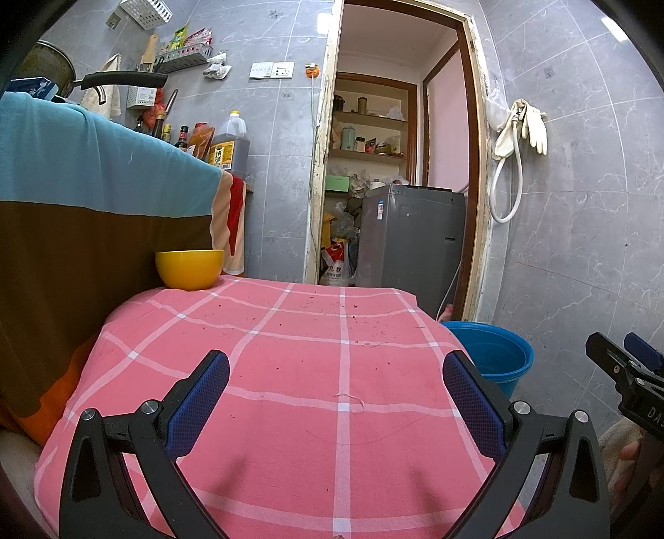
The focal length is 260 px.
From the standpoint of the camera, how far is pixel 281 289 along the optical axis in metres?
0.490

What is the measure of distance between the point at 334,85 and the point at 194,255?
0.878 metres

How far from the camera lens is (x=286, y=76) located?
0.741 meters

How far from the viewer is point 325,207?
191.6 cm

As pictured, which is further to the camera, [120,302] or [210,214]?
[210,214]

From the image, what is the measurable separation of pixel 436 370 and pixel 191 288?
39.4cm

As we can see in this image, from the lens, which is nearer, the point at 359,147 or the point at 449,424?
the point at 449,424

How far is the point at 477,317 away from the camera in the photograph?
3.336 feet

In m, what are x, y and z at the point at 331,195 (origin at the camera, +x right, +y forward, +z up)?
(-0.010, 1.959, 0.667)

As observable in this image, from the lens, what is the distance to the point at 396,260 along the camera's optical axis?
4.324ft

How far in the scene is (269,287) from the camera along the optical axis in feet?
1.600

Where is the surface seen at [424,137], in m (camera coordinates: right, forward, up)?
(0.792, 1.853, 1.229)

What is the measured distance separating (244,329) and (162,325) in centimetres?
10.6

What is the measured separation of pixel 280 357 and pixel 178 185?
1.141 ft

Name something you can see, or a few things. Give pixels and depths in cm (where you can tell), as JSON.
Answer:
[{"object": "striped cloth", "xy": [83, 187]}, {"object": "thin thread", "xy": [351, 400]}, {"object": "pink checked cloth", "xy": [291, 357], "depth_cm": 24.2}, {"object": "yellow bowl", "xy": [190, 268], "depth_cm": 37.5}, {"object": "grey washing machine", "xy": [411, 241], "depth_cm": 130.7}]

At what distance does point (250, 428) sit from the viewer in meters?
0.153

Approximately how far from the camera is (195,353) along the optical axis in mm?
223

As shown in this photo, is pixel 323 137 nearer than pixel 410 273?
Yes
